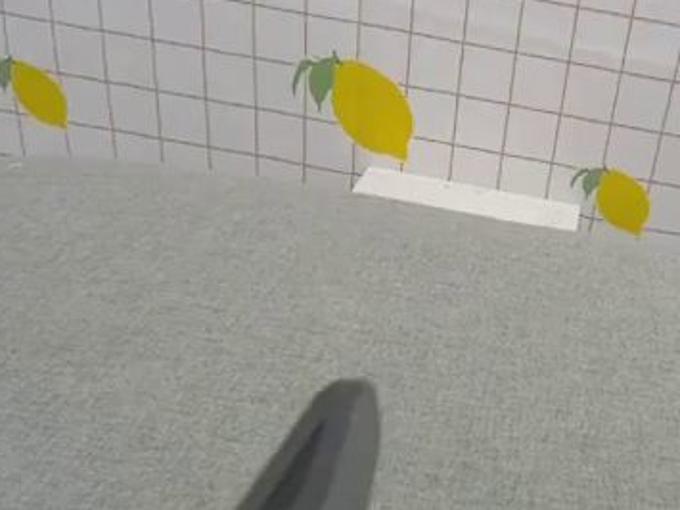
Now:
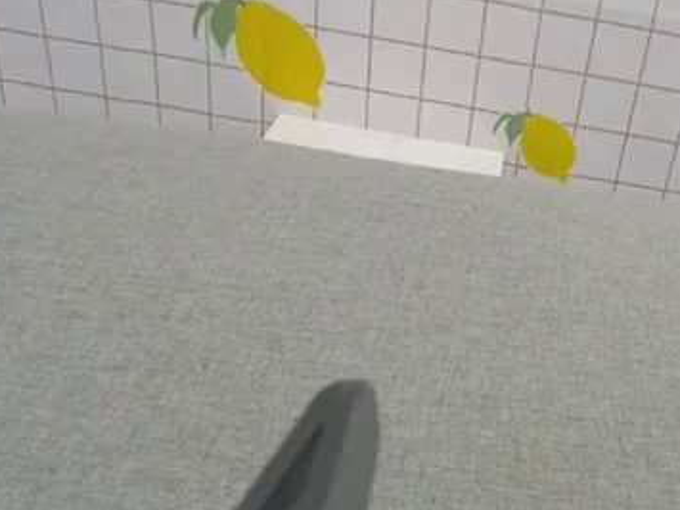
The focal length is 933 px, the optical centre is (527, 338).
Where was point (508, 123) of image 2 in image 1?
[585, 178]
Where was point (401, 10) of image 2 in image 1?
[487, 70]
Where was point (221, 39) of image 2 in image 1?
[318, 95]
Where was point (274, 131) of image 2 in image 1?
[364, 182]
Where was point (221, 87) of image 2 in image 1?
[316, 140]
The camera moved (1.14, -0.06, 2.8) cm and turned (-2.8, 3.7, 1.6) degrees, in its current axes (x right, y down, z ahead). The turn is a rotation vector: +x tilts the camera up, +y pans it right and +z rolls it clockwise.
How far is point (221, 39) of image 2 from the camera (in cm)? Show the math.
Same point in image 1: (318, 95)
Lens distortion: small
Corrected for the turn = (318, 95) rotated by (2.8, -3.7, -1.6) degrees = (243, 48)
Disparity in x = 243 - 221 = 22 px
Pixels from centre = 243 - 527 = -284 px
Depth = (focal length * move right - pixels from centre * move ahead) / disparity = (933 * 1.14 - (-284) * 2.8) / 22 = (1063.62 - (-795.2)) / 22 = 1858.82 / 22 = 84.5 cm
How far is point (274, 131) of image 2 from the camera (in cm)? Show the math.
Same point in image 1: (364, 182)
Lens distortion: small
Corrected for the turn = (364, 182) rotated by (2.8, -3.7, -1.6) degrees = (294, 138)
Disparity in x = 294 - 274 = 20 px
Pixels from centre = 294 - 527 = -233 px
Depth = (focal length * move right - pixels from centre * move ahead) / disparity = (933 * 1.14 - (-233) * 2.8) / 20 = (1063.62 - (-652.4)) / 20 = 1716.02 / 20 = 85.8 cm
